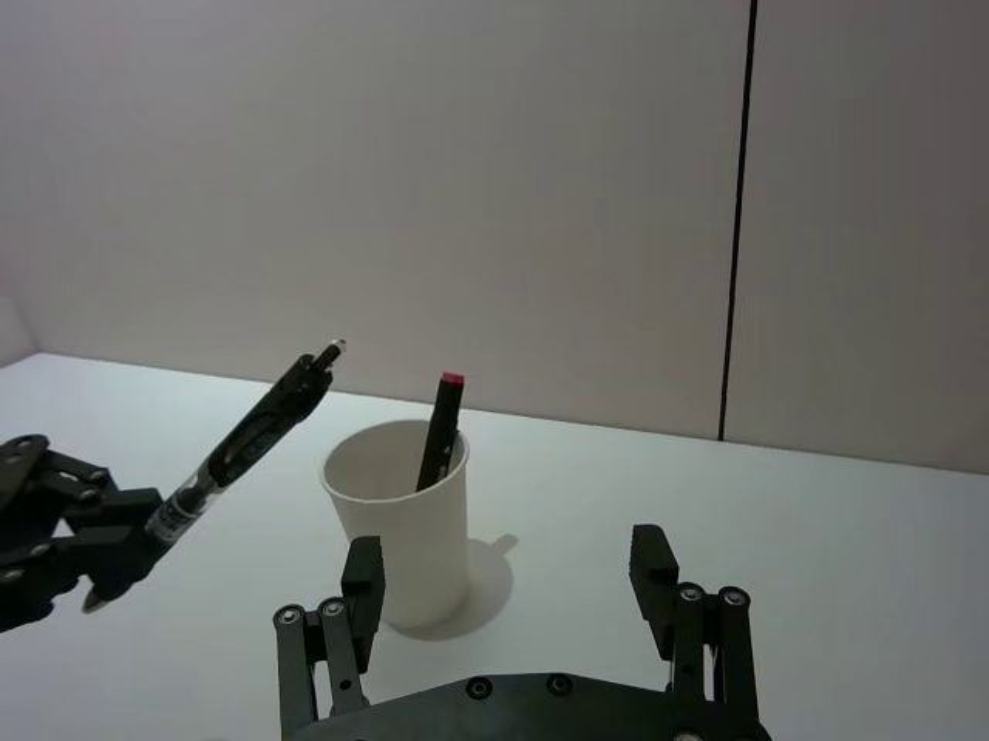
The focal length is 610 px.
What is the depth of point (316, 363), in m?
0.17
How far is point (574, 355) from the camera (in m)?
0.56
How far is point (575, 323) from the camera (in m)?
0.55
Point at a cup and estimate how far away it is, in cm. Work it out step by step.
Pixel: (368, 477)
Opposite edges: (394, 422), (394, 625)
Span in the image = 625 − 422 = 203 px
Actual span ≈ 12.8 cm
Distance = focal length × actual span ÷ span in the image = 610 × 12.8 ÷ 203 = 38.5 cm
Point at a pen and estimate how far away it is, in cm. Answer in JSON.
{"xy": [297, 392], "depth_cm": 17.4}
